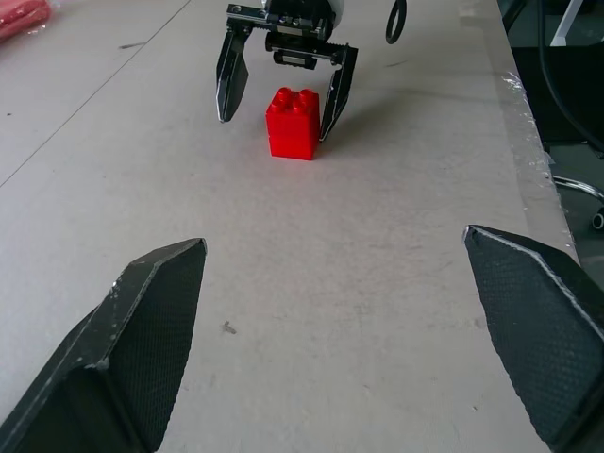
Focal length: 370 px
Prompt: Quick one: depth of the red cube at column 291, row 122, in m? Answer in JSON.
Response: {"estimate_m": 0.246}

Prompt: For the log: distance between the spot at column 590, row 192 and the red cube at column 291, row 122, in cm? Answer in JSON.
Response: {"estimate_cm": 99.8}

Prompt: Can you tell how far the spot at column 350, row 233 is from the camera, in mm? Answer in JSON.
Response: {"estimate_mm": 220}

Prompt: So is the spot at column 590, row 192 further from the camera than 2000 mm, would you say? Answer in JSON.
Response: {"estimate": false}

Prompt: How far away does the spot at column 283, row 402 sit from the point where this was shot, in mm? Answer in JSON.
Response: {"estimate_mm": 161}

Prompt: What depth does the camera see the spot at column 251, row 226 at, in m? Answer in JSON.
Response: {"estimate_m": 0.229}

